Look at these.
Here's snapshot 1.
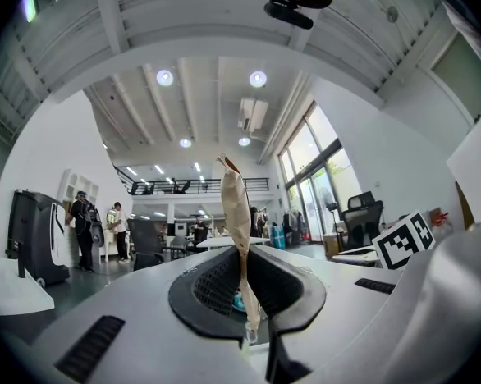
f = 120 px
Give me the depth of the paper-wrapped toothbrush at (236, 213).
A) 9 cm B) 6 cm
A)
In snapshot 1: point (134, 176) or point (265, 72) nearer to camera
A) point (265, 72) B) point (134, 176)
A)
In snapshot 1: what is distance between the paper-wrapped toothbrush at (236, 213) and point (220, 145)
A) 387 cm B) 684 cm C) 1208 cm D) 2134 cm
B)
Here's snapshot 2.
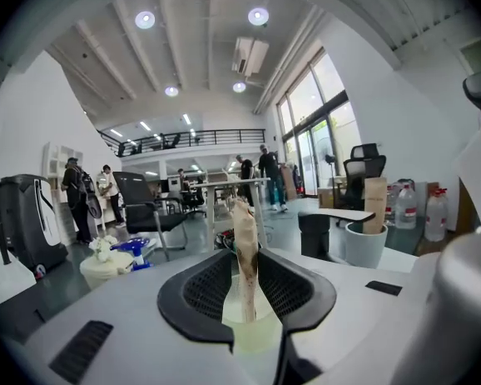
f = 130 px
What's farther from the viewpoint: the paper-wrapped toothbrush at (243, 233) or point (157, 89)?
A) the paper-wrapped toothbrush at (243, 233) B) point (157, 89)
B)
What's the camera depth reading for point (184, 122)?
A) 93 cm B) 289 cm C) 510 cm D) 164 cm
C)
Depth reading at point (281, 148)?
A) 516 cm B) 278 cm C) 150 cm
A)
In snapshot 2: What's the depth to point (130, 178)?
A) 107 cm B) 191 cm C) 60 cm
A)
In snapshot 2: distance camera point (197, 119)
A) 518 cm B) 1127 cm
A)
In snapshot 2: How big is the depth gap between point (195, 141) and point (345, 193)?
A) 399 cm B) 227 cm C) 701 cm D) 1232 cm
A)
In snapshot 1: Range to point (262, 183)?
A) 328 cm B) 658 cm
B)
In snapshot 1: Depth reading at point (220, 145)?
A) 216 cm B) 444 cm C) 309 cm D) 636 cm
D)
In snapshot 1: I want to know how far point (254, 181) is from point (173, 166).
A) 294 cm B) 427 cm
B)
